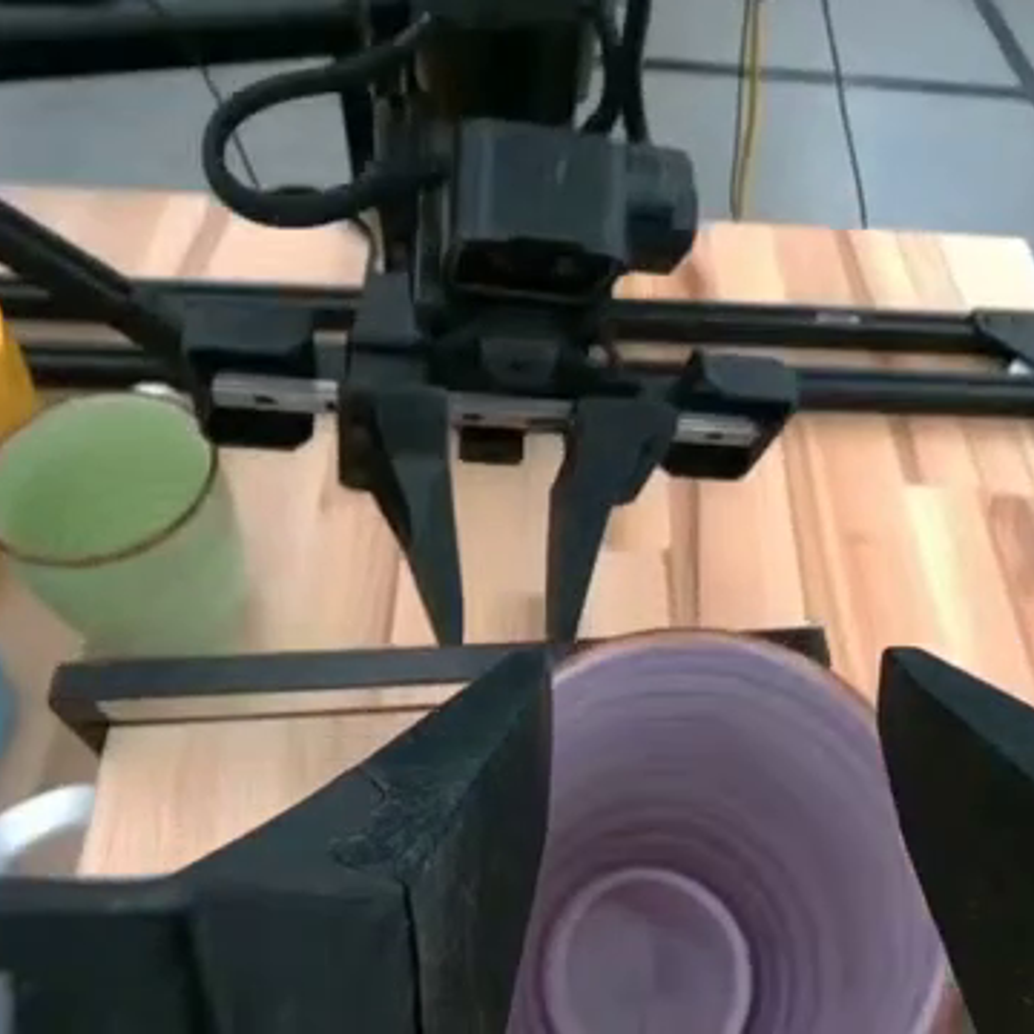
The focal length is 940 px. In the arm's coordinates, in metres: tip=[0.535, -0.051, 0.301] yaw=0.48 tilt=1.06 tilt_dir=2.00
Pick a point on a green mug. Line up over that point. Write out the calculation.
Green mug: pixel (107, 515)
Spot straight below the gripper: (628, 1000)
Error right in the image ≈ -0.215 m
Error up in the image ≈ 0.195 m
Image right, in the arm's axes = (cos(yaw), sin(yaw)) = (cos(0.48), sin(0.48)) = (0.887, 0.462)
Image up, in the arm's axes = (-sin(yaw), cos(yaw)) = (-0.462, 0.887)
Move = error right * image right + error up * image up = -0.215 * (0.887, 0.462) + 0.195 * (-0.462, 0.887) = (-0.281, 0.074) m
New position = tip + move = (0.535, -0.051) + (-0.281, 0.074) = (0.254, 0.023) m
Length of the move = sqrt((-0.281)^2 + 0.074^2) = 0.291 m
Already lined up (within 0.02 m)? 0.291 >= 0.02, so no
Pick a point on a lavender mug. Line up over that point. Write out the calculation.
Lavender mug: pixel (733, 920)
Spot straight below the gripper: (628, 1000)
Error right in the image ≈ 0.026 m
Error up in the image ≈ 0.017 m
Image right, in the arm's axes = (cos(yaw), sin(yaw)) = (cos(0.48), sin(0.48)) = (0.887, 0.462)
Image up, in the arm's axes = (-sin(yaw), cos(yaw)) = (-0.462, 0.887)
Move = error right * image right + error up * image up = 0.026 * (0.887, 0.462) + 0.017 * (-0.462, 0.887) = (0.015, 0.027) m
New position = tip + move = (0.535, -0.051) + (0.015, 0.027) = (0.550, -0.024) m
Length of the move = sqrt(0.015^2 + 0.027^2) = 0.031 m
Already lined up (within 0.02 m)? 0.031 >= 0.02, so no
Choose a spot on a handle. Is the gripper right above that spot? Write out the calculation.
Handle: pixel (30, 842)
Spot straight below the gripper: (628, 1000)
Error right in the image ≈ -0.178 m
Error up in the image ≈ 0.050 m
Image right, in the arm's axes = (cos(yaw), sin(yaw)) = (cos(0.48), sin(0.48)) = (0.887, 0.462)
Image up, in the arm's axes = (-sin(yaw), cos(yaw)) = (-0.462, 0.887)
Move = error right * image right + error up * image up = -0.178 * (0.887, 0.462) + 0.050 * (-0.462, 0.887) = (-0.181, -0.038) m
New position = tip + move = (0.535, -0.051) + (-0.181, -0.038) = (0.354, -0.089) m
Length of the move = sqrt((-0.181)^2 + (-0.038)^2) = 0.185 m
Lined up (within 0.02 m)? 0.185 >= 0.02, so no
